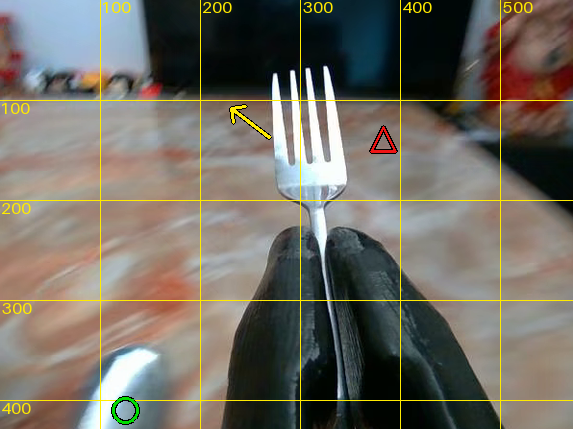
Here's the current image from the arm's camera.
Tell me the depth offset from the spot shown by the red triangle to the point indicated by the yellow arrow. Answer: 23.4 centimeters.
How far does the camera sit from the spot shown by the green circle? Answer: 16.1 centimeters.
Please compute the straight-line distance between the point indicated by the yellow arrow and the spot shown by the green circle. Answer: 72.4 centimeters.
